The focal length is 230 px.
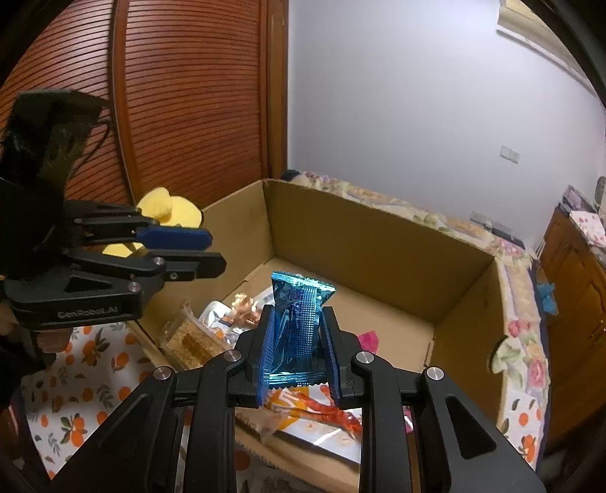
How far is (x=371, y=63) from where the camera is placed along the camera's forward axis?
1.283 meters

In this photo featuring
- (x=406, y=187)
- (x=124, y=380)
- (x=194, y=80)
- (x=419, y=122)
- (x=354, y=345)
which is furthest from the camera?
(x=406, y=187)

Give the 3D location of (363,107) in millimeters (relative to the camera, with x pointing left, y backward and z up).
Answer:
(-529, -1543, 1136)

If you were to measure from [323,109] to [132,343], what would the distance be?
6.716 feet

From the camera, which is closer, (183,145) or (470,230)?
(183,145)

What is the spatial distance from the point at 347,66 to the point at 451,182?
1232mm

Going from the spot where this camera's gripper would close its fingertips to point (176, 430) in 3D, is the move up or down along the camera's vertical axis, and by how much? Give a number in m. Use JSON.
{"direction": "down", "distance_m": 0.022}

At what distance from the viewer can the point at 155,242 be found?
149mm

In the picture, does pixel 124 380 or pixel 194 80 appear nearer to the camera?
pixel 124 380

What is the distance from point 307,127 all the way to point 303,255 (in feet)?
6.325

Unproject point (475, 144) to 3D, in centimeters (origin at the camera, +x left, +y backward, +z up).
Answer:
(-132.0, -120.5, 78.7)

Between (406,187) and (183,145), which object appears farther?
(406,187)

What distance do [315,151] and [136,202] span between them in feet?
5.579

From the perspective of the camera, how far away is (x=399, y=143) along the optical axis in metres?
1.562

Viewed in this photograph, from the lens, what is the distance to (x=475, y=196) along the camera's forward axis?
1413 millimetres

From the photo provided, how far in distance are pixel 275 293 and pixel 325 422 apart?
129mm

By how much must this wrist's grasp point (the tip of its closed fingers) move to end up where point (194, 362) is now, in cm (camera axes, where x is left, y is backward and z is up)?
(9.9, -6.1, -7.0)

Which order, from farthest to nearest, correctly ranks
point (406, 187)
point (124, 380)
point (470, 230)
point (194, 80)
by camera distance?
point (406, 187), point (470, 230), point (194, 80), point (124, 380)

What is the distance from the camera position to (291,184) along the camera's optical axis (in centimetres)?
28.5

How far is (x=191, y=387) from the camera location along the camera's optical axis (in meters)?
0.064

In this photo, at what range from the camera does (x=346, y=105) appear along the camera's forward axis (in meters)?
1.603

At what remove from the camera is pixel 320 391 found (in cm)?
17.6

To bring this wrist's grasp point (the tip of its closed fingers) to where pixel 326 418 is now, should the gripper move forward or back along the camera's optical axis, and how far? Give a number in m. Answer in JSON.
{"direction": "forward", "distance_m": 0.028}

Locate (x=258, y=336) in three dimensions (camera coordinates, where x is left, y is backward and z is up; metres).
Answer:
(0.016, -0.094, -0.036)

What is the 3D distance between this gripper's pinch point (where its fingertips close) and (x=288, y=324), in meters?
0.014

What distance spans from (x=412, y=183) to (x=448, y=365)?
1.837 meters

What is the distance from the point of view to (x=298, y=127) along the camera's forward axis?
6.373ft
